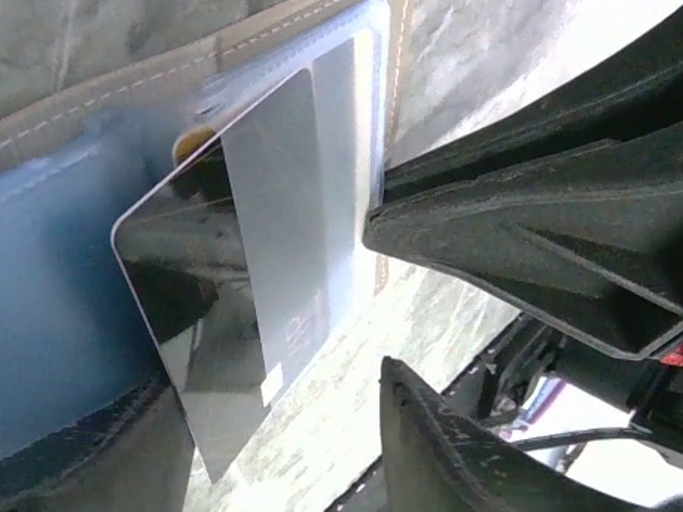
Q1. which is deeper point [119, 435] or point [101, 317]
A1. point [101, 317]

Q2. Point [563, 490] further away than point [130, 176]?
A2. no

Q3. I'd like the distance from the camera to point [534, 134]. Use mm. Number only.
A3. 157

